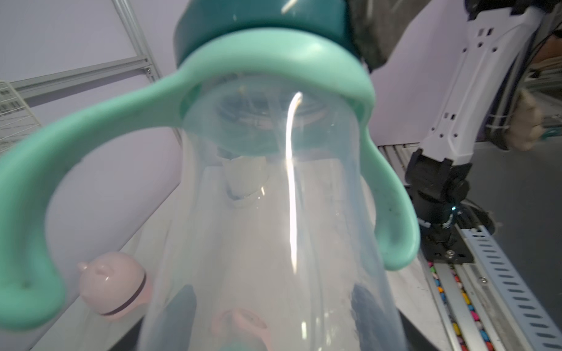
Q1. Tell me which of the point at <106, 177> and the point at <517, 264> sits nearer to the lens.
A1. The point at <517, 264>

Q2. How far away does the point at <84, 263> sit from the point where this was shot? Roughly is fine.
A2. 10 inches

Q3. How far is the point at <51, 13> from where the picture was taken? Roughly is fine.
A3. 17 inches

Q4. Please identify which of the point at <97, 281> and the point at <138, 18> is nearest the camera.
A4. The point at <97, 281>

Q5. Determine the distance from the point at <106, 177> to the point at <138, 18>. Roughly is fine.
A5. 18 inches

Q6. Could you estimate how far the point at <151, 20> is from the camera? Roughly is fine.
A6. 24 inches

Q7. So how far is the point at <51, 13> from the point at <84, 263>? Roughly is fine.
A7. 21 inches

